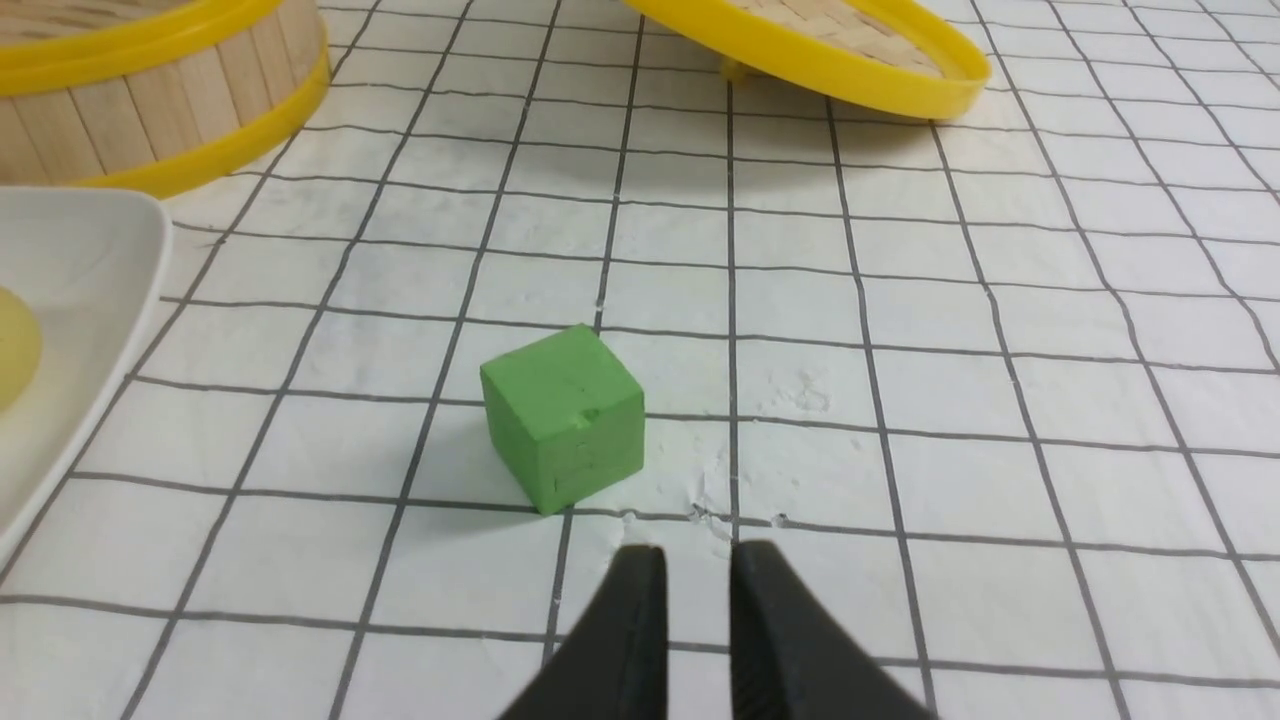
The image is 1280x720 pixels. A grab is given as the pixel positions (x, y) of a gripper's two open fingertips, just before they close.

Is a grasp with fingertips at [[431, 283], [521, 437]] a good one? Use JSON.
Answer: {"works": false, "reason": "finger_hits_object"}

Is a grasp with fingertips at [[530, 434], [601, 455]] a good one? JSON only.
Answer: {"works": false, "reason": "too_narrow"}

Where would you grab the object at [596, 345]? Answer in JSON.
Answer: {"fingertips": [[472, 410], [664, 481]]}

